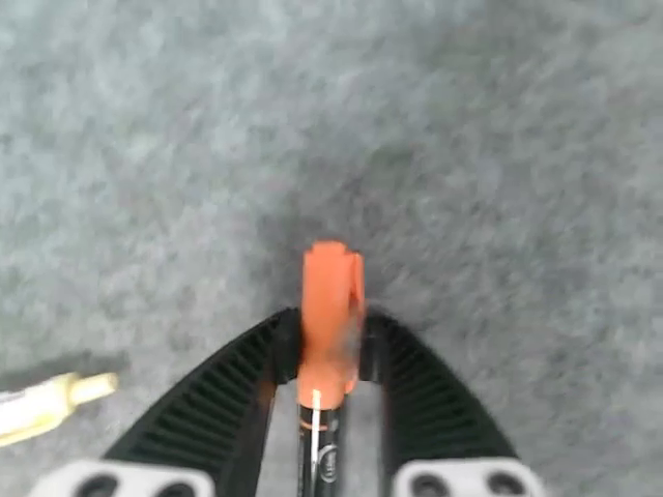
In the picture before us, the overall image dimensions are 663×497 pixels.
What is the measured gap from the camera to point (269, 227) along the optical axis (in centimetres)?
11.8

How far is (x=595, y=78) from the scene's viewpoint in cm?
10.9

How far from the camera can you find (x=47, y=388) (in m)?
0.12

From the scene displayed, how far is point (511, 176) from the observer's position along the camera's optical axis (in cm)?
11.3

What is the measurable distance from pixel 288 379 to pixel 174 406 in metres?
0.03

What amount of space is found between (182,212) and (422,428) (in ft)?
0.25

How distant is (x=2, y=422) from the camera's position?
12.1cm

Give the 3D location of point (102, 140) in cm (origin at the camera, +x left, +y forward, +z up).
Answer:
(6.0, 11.7, 2.7)

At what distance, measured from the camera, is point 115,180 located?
0.12 m

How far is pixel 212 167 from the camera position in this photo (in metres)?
0.12

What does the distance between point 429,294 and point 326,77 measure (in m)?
0.06

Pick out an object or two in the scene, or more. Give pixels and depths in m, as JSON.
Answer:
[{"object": "orange-capped marker", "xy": [332, 299], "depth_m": 0.113}]

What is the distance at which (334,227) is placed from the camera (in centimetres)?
11.7

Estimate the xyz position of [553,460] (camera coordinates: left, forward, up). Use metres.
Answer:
(-0.055, 0.122, -0.055)

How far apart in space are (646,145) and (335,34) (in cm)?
7.8
